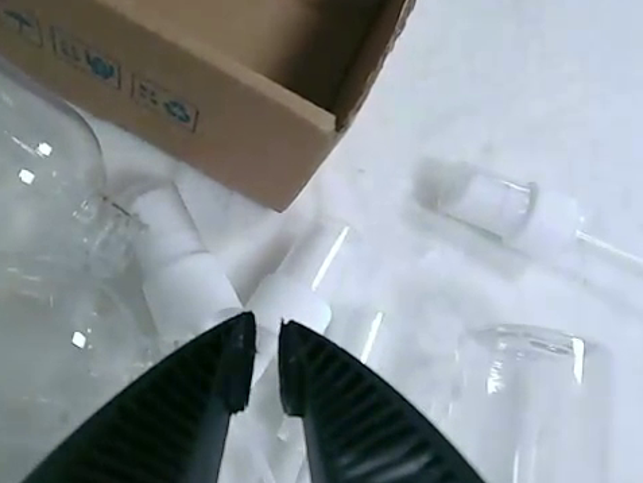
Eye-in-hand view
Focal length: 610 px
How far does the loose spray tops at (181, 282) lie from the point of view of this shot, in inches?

Roughly 5.9in

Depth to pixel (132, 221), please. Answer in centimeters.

Roughly 16.1cm

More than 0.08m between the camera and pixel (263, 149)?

Yes

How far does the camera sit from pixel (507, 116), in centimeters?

Roughly 22.3cm

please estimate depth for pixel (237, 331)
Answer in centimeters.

Roughly 12.5cm

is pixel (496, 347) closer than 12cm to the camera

No

